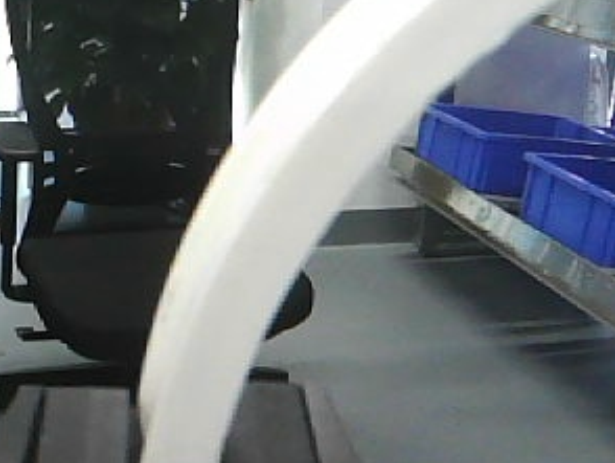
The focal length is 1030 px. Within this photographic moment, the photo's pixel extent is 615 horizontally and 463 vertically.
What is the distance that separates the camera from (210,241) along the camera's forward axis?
0.082 meters

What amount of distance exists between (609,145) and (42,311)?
60.91 inches

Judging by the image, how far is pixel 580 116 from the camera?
3.181m

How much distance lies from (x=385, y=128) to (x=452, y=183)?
257.4cm

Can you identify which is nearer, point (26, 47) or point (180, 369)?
point (180, 369)

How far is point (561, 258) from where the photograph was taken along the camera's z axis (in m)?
2.268

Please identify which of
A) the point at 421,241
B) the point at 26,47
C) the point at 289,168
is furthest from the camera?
the point at 421,241

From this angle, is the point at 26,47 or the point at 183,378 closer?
the point at 183,378

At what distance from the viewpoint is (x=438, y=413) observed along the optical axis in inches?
89.78

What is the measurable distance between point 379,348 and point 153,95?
0.849m

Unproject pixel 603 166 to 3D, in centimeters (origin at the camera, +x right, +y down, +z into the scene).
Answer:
(66.2, -15.2, 247.7)

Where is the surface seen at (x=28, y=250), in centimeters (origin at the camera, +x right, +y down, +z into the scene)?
(-52.5, 3.8, 191.5)

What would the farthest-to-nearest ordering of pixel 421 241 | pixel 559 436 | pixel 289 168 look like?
pixel 421 241
pixel 559 436
pixel 289 168

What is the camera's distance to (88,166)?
2.032 metres

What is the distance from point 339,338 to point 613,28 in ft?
3.090

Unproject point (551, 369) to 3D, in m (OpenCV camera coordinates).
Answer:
(0.549, 0.311, 2.520)

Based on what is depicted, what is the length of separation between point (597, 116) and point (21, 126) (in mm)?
1912

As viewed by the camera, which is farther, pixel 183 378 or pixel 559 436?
pixel 559 436

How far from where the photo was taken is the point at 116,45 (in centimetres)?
202.9

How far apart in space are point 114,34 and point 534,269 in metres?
1.038

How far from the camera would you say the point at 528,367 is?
2519 mm

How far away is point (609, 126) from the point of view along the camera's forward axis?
3136 millimetres

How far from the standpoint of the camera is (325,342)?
2522 millimetres
